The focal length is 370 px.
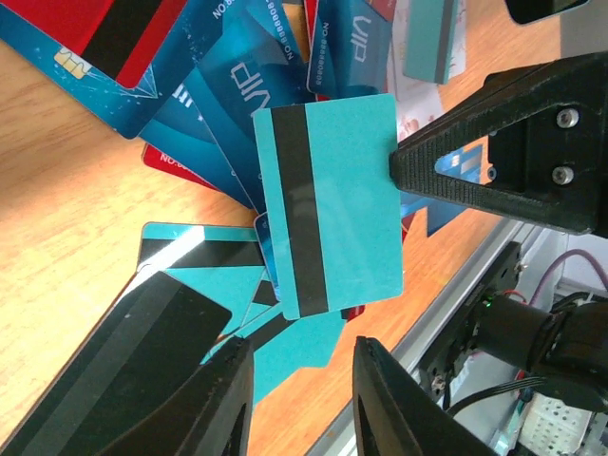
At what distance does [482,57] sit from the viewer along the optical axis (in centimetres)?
27.5

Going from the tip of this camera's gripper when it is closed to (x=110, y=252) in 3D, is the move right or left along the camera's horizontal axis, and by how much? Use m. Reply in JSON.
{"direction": "left", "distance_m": 0.070}

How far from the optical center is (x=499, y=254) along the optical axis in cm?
40.7

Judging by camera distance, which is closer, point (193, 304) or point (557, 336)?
point (193, 304)

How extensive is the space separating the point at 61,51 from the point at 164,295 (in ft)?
0.308

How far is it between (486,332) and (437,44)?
10.85 inches

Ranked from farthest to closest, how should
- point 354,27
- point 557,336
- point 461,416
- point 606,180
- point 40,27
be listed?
point 461,416 > point 557,336 > point 354,27 > point 606,180 > point 40,27

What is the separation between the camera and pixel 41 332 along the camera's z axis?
0.417 feet

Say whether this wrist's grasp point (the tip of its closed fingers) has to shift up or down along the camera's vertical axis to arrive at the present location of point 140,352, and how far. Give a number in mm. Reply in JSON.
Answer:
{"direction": "down", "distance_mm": 19}

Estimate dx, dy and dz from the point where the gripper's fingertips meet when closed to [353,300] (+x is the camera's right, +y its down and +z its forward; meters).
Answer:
(0.022, -0.002, 0.062)

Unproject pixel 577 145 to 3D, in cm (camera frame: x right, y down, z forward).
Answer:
(10.3, -3.0, 13.8)

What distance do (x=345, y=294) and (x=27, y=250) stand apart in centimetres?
11.5

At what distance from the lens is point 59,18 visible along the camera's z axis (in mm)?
106

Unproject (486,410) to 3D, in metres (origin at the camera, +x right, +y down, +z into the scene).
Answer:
(0.275, 0.275, 0.546)

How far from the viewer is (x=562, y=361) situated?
0.306 meters

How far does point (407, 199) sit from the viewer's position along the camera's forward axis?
0.832 feet

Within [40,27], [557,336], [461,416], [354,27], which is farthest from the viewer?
[461,416]

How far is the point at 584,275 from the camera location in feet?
1.986

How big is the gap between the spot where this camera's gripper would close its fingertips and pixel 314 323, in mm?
132

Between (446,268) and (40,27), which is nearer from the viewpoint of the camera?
(40,27)

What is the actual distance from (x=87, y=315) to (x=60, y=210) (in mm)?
41

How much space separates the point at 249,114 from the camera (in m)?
0.155

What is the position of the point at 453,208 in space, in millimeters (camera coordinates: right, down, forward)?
(127, -14, 308)

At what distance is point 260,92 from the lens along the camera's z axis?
0.155 m

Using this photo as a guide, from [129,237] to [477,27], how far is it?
0.266 metres

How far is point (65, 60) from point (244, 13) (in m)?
0.066

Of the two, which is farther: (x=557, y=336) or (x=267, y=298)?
(x=557, y=336)
